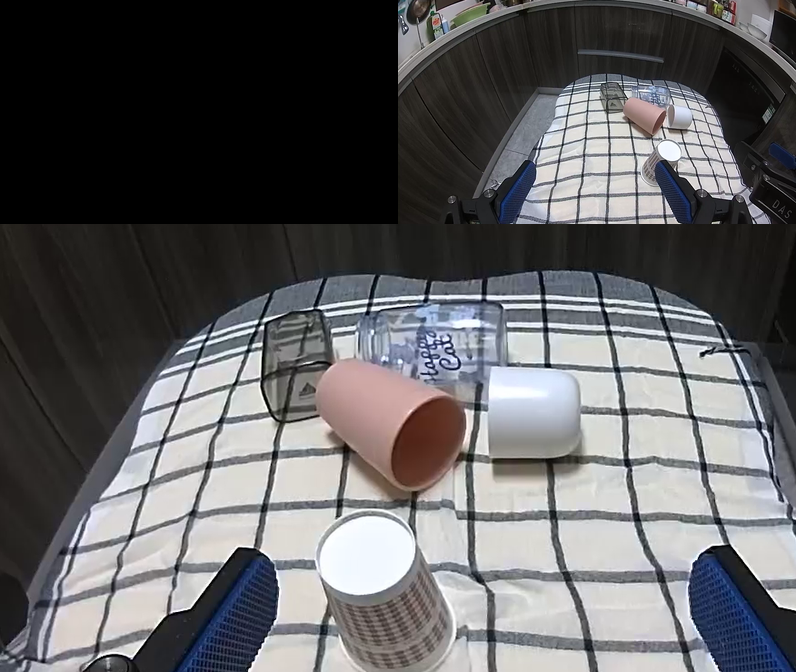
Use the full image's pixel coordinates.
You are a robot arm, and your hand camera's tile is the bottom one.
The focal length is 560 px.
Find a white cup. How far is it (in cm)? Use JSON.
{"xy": [532, 412], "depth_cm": 38.6}
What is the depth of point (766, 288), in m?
1.03
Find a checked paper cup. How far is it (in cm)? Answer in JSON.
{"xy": [384, 598], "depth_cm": 25.1}
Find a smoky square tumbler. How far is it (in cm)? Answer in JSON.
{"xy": [296, 367], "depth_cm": 44.0}
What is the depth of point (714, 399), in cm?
46.0
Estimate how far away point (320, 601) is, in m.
0.34
